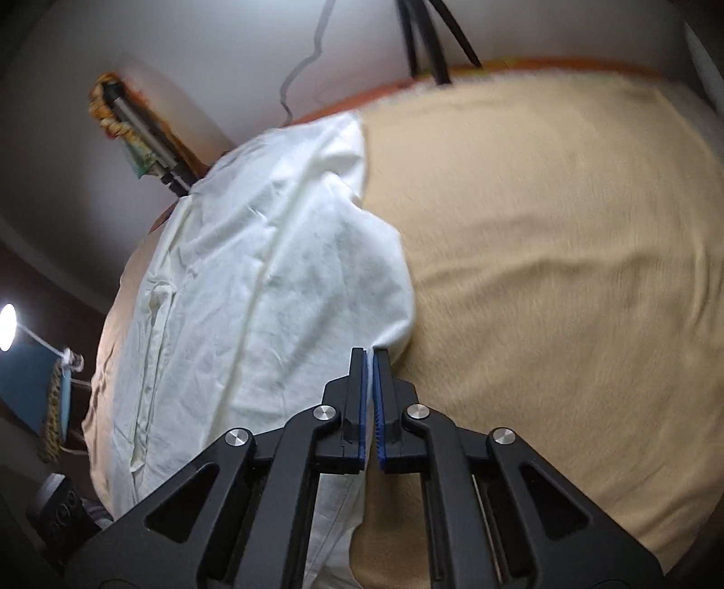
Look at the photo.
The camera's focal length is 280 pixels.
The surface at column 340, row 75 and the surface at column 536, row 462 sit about 441 millimeters from each other.
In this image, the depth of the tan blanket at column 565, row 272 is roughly 110 millimeters.
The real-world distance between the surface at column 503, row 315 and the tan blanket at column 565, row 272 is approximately 40 millimeters.
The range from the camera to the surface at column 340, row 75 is 314 millimeters.
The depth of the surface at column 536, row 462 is 51 millimeters.
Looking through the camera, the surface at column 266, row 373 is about 152 millimeters away.
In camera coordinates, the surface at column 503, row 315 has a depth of 117 millimeters.
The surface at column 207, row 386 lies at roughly 172 millimeters from the camera.
